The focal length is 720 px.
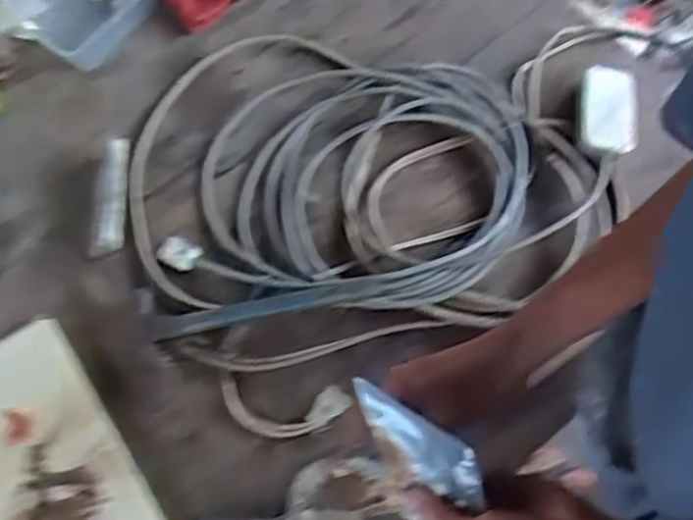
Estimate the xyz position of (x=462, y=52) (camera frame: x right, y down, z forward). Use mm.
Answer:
(148, -265, 923)

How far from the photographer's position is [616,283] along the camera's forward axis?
502 millimetres

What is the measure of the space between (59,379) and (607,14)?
172.1 centimetres

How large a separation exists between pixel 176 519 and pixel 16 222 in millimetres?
411

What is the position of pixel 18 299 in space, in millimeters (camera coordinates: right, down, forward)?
(-371, 45, 817)

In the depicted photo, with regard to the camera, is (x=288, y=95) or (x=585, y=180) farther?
(x=288, y=95)

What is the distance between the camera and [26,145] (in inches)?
35.81

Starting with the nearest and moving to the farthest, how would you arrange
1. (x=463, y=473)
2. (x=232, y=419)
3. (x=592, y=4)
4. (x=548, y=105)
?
(x=463, y=473)
(x=232, y=419)
(x=548, y=105)
(x=592, y=4)

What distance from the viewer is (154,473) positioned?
0.744 meters

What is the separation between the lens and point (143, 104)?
0.949 meters

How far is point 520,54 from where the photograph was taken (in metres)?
0.916

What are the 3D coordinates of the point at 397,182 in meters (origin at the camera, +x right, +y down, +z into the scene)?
(0.060, -0.091, 0.855)

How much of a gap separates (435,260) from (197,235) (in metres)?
0.279

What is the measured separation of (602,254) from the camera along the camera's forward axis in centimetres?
51.1

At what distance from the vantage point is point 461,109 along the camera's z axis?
0.861m

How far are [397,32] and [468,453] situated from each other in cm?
65.6

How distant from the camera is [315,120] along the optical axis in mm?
890

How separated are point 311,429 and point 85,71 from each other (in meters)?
0.569

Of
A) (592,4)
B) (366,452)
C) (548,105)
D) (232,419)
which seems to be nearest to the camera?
(366,452)

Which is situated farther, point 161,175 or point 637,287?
point 161,175

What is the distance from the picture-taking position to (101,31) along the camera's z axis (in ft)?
3.106

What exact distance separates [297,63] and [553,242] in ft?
1.301

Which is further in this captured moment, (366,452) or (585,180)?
(585,180)
